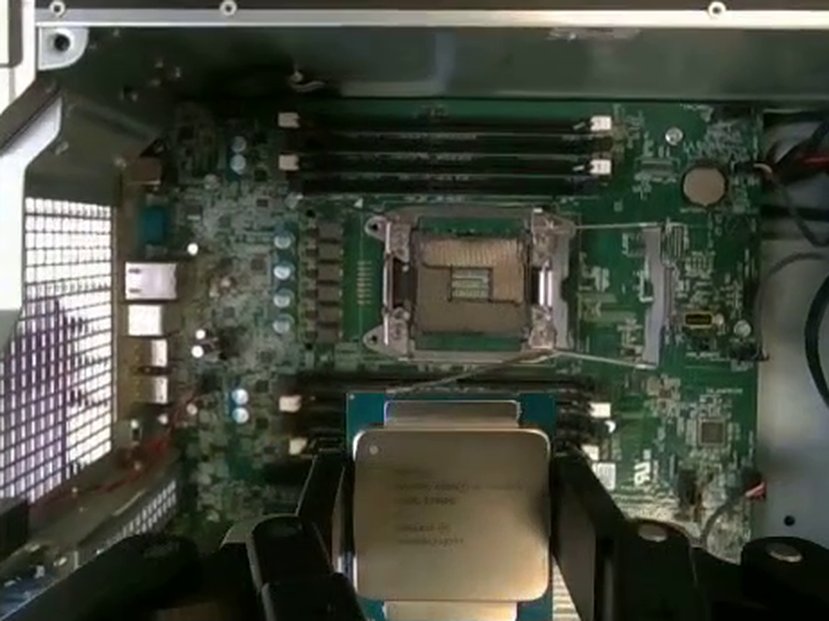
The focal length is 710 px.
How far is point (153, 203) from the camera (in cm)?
35.6
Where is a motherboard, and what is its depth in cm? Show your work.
Location: (447, 293)
Edges: (169, 375), (756, 386)
Size in the image = sqrt((756 - 169)**2 + (386 - 375)**2) = 587 px
Real size ~ 29.4 cm
Depth = focal length * real size / size in the image = 710 * 29.4 / 587 = 35.6 cm
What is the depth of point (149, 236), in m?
0.351
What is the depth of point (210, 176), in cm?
35.6
